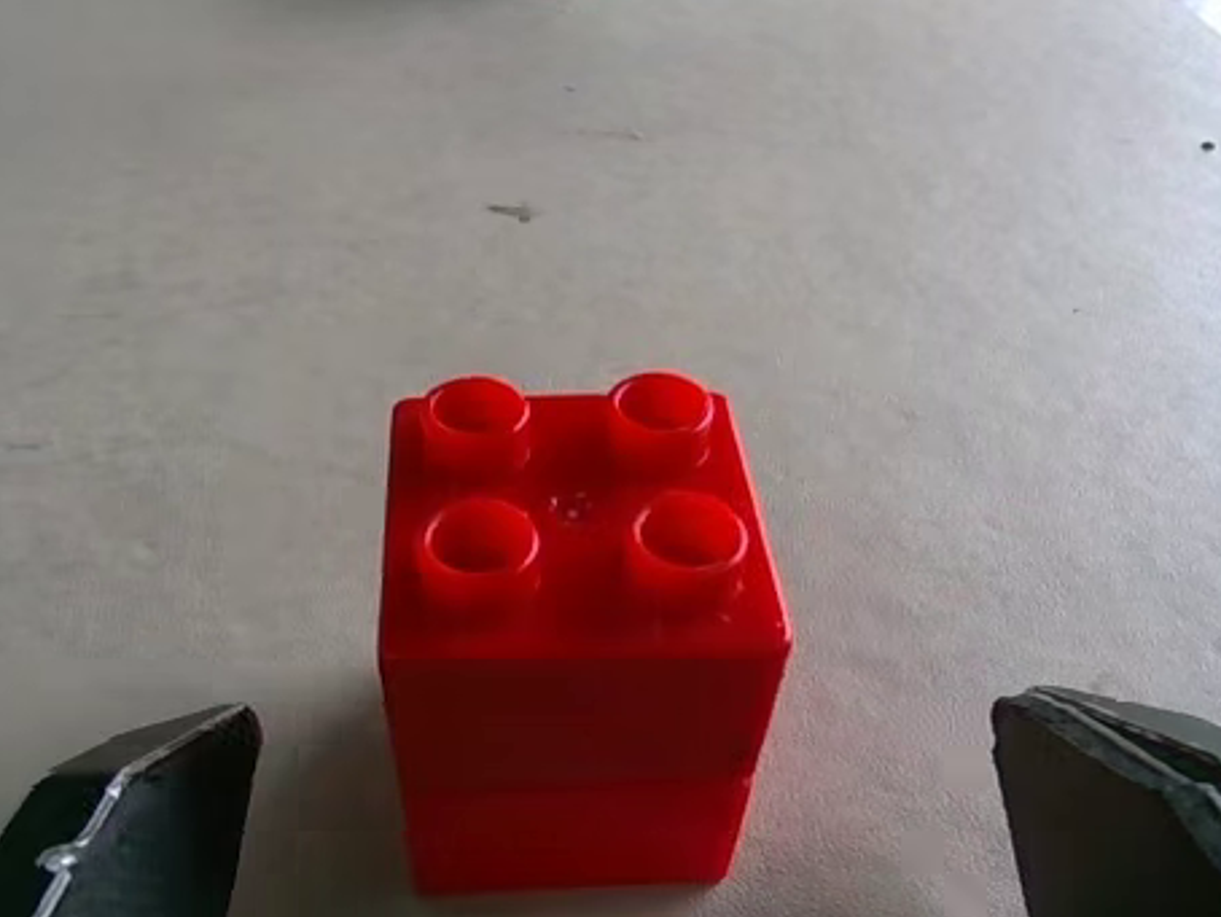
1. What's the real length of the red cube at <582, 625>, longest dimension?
4.8 centimeters, roughly.
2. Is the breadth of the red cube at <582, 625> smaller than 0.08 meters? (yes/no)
yes
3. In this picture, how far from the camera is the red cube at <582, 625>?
The red cube at <582, 625> sits about 8.4 centimeters away.
